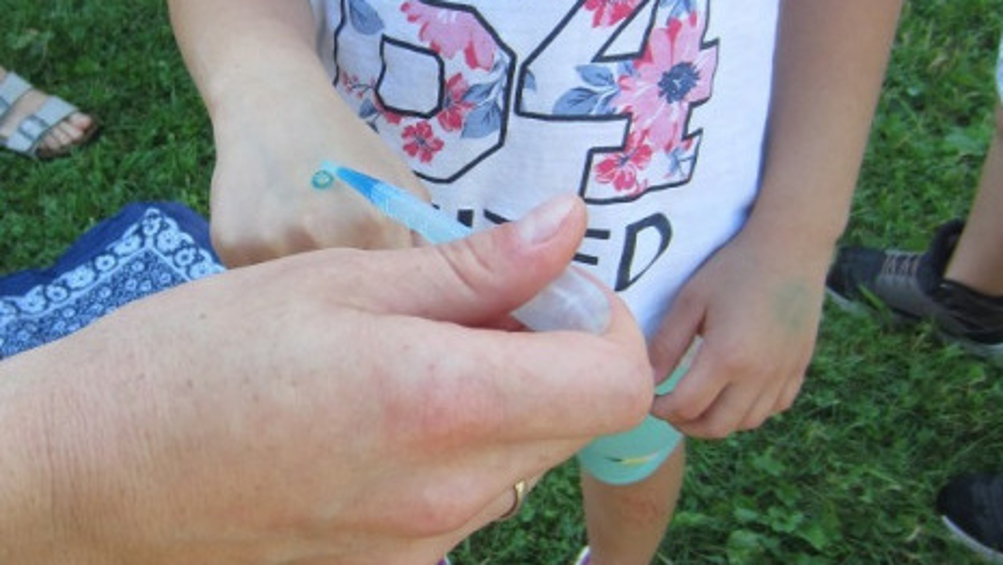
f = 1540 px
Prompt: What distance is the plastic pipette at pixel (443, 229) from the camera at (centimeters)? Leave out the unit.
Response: 52.2

